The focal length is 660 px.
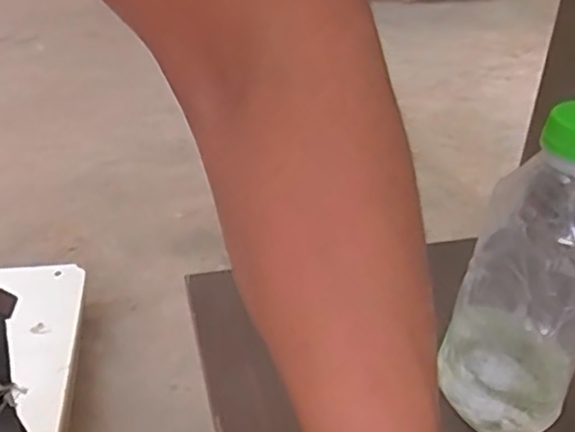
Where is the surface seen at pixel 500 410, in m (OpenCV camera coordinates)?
(0.139, 0.127, 0.429)

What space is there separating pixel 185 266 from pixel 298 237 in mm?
1364

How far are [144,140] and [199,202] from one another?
19.17 inches

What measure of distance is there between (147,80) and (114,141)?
365 mm

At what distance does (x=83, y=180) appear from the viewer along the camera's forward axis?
194.9cm

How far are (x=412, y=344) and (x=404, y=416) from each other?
0.031 m

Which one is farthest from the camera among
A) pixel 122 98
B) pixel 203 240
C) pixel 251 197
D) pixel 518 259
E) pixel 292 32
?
pixel 122 98

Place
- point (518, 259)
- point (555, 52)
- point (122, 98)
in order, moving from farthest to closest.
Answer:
1. point (122, 98)
2. point (555, 52)
3. point (518, 259)

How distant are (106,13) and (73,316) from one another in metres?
1.783

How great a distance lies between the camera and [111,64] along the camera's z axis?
99.44 inches

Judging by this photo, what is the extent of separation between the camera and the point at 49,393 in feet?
3.737

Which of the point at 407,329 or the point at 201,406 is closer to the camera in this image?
the point at 407,329

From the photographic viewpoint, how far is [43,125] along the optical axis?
7.087 feet

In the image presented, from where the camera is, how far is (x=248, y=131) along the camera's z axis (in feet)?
0.813

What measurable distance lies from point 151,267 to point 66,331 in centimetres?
33.8

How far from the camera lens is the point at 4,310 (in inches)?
22.69

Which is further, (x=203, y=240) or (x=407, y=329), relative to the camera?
(x=203, y=240)

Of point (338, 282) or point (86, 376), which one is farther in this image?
point (86, 376)

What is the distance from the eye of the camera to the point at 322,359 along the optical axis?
10.43 inches

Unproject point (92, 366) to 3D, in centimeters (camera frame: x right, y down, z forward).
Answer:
(-40.1, 30.9, 132.3)

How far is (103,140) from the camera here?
2164 millimetres

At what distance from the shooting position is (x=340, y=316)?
0.254 meters

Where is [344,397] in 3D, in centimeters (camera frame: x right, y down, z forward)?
(2.3, 7.5, 26.7)
